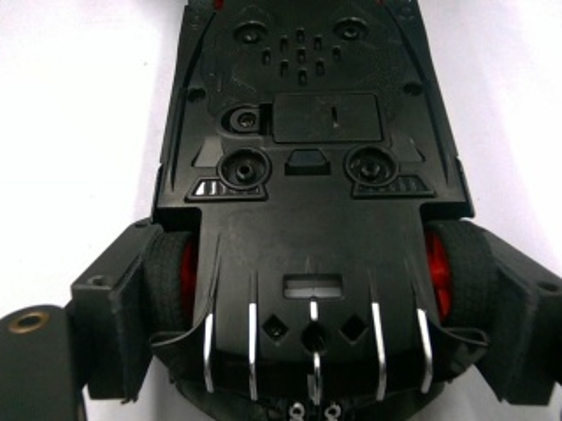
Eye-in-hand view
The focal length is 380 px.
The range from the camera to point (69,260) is 0.110 meters.
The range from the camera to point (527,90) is 0.141 meters.
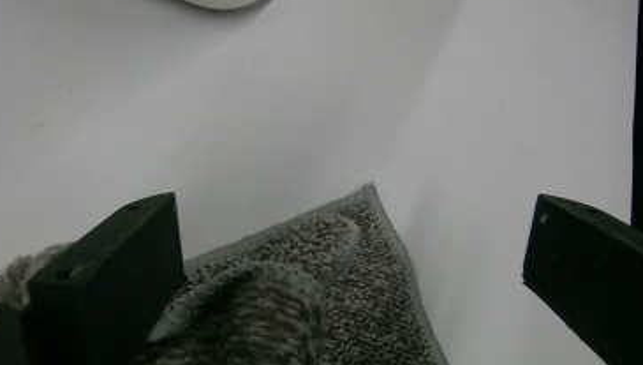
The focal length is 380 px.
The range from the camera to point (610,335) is 0.071 meters.
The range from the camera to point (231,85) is 0.185 meters.
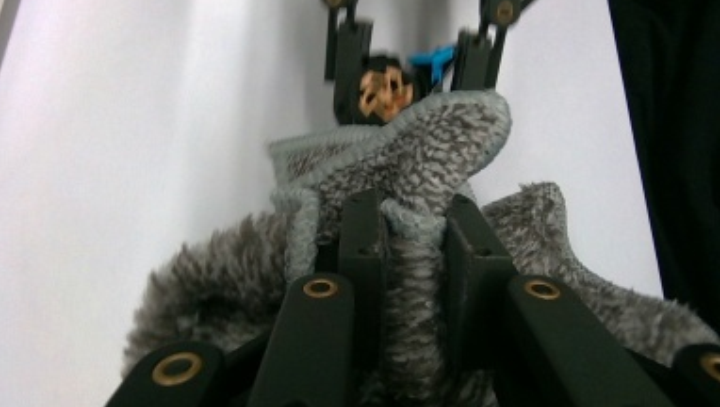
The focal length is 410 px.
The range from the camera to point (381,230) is 0.086 meters.
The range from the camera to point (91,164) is 0.192 meters.
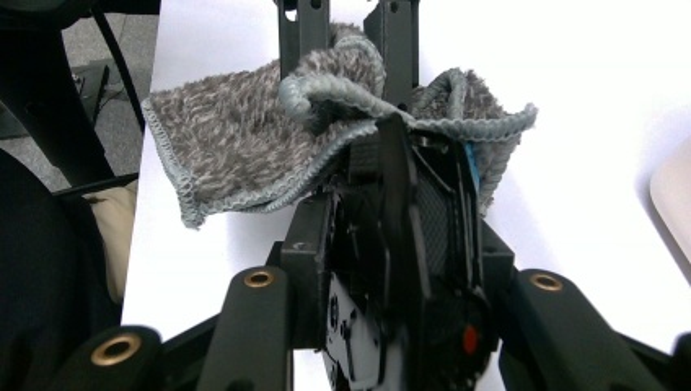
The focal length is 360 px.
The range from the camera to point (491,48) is 0.302 meters.
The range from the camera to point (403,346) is 0.060 meters.
